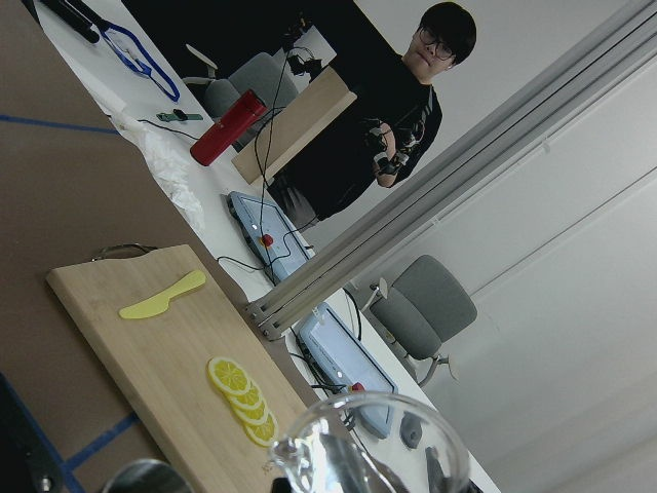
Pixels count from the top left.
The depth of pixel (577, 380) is two thousand four hundred eighty-two millimetres.
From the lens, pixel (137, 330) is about five hundred eighteen millimetres away.
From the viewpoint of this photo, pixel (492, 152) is six hundred twelve millimetres away.
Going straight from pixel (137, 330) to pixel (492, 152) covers four hundred seventy-nine millimetres.
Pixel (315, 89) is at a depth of one thousand three hundred five millimetres.
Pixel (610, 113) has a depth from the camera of two thousand two hundred forty-two millimetres.
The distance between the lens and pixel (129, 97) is one thousand one hundred forty-six millimetres.
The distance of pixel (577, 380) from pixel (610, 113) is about one thousand three hundred fifty-four millimetres.
